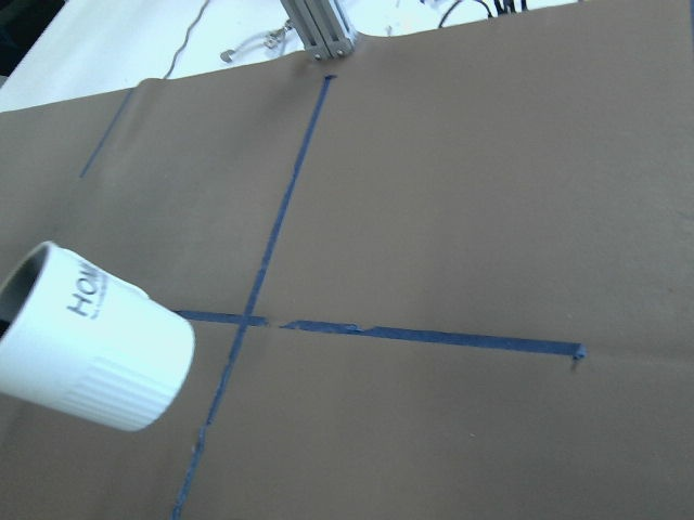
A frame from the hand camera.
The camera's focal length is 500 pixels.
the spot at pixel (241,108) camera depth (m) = 0.689
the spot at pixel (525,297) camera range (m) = 0.401
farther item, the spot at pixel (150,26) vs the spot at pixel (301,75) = spot at pixel (150,26)
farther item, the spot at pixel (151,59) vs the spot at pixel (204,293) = spot at pixel (151,59)
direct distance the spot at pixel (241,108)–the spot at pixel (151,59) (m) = 0.580
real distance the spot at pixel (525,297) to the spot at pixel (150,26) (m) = 1.186
